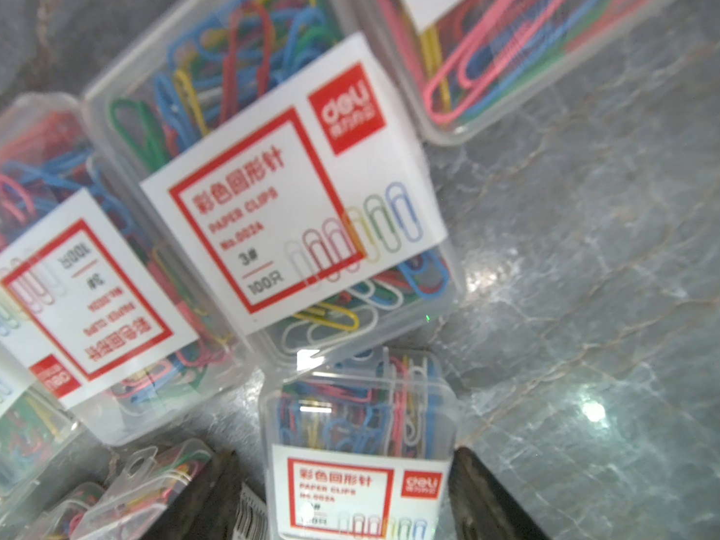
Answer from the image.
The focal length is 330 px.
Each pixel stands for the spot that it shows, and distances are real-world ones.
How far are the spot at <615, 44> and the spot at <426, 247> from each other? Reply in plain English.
Best guess: 5.9 cm.

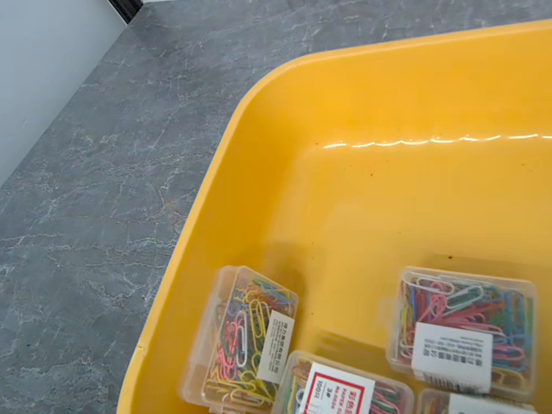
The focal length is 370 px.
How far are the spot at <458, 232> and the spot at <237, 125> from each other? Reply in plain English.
Best guess: 15.4 cm.

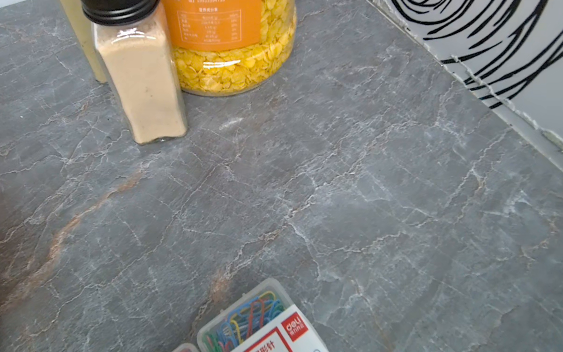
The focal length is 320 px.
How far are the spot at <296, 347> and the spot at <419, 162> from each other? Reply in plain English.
Best guess: 16.1 cm.

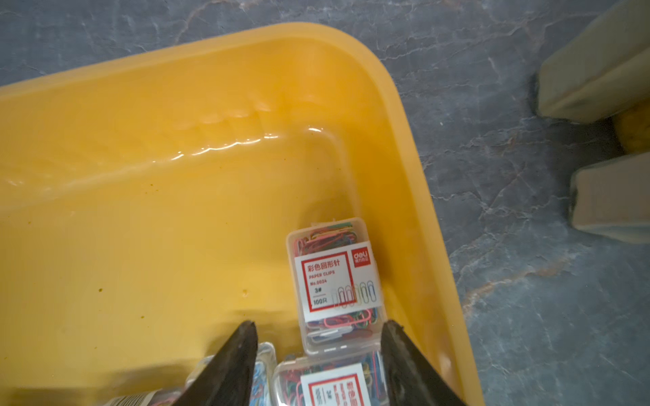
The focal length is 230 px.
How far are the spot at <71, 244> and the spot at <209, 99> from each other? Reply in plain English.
Best guess: 15.0 cm.

